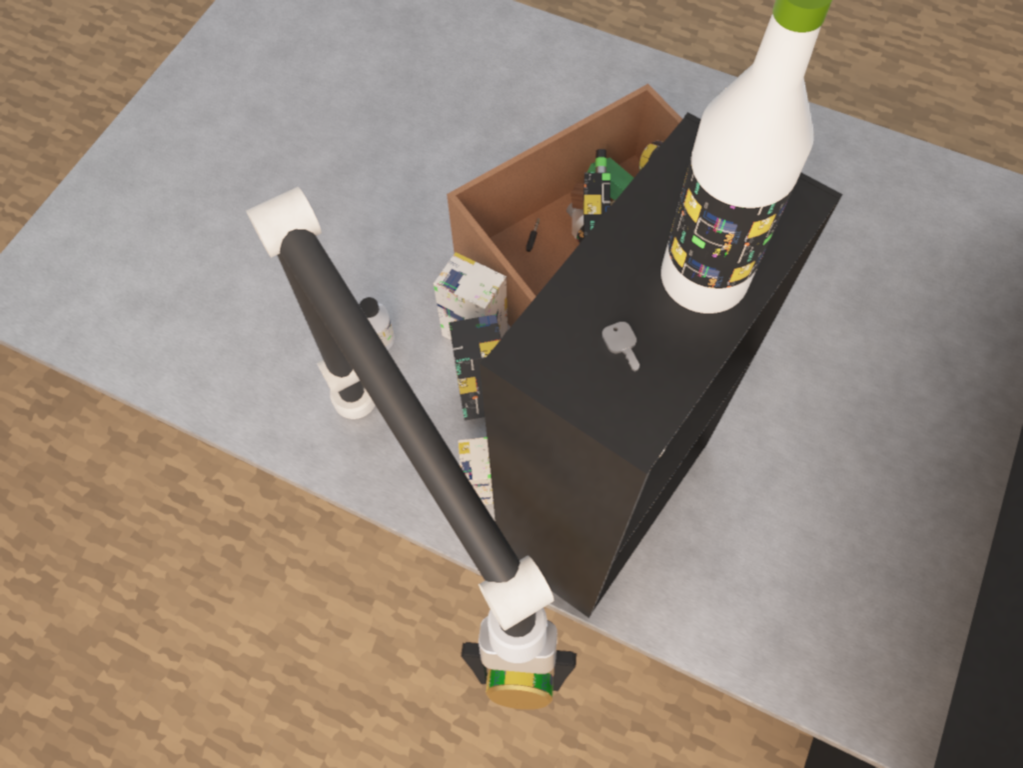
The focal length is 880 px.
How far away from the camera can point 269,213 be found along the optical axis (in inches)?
34.84

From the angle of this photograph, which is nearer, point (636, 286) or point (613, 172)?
point (636, 286)

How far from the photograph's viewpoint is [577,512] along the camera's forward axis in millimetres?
890

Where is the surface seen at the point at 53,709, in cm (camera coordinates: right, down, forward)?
(-94.4, 67.0, 181.1)

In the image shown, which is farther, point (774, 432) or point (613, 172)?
point (613, 172)

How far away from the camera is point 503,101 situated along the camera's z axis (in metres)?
1.680

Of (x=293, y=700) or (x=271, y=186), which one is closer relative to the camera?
(x=271, y=186)

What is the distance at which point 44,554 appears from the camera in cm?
194.7

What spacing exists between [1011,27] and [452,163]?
194.6cm

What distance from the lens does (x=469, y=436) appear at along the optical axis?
1.395m

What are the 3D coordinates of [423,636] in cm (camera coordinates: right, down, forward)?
(-18.8, 53.5, 186.5)

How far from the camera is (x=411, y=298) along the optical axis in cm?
150.1

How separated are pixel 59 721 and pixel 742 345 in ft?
5.216

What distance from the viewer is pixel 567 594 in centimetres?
123.7

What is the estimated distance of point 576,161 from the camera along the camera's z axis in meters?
1.517

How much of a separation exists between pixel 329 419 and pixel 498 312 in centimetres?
32.1

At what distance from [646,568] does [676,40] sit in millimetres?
1814
